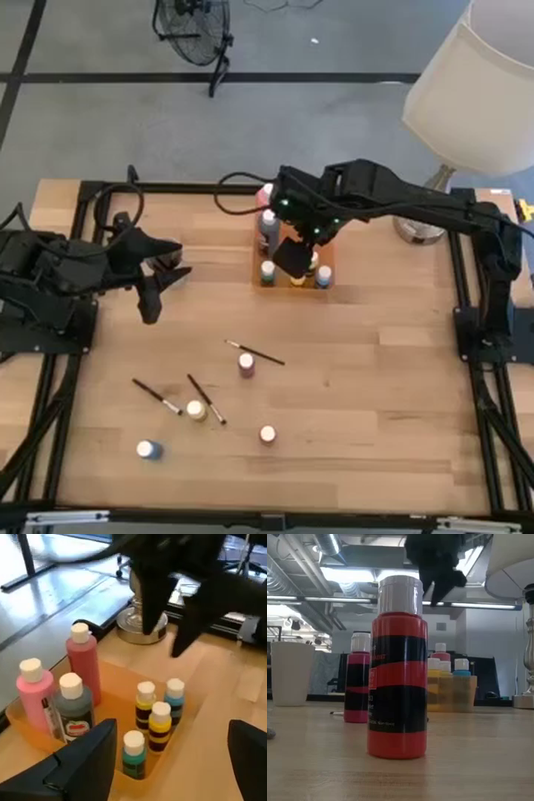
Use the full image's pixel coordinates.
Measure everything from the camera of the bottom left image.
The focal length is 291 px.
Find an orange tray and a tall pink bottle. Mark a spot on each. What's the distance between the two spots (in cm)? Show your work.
Orange tray: pixel (22, 720), depth ~ 44.6 cm
Tall pink bottle: pixel (83, 659), depth ~ 46.8 cm
Difference across the image ~ 13.1 cm
Depth difference = 46.8 - 44.6 = 2.2 cm
Total distance = sqrt(difference across the image**2 + depth difference**2) = sqrt(13.1**2 + 2.2**2) = 13.3 cm
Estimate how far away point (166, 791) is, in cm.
43.1
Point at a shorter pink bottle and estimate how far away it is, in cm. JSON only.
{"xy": [35, 696], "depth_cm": 39.0}
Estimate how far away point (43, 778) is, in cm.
6.2
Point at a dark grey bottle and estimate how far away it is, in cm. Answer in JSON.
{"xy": [73, 707], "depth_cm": 36.9}
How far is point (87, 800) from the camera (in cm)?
7.2
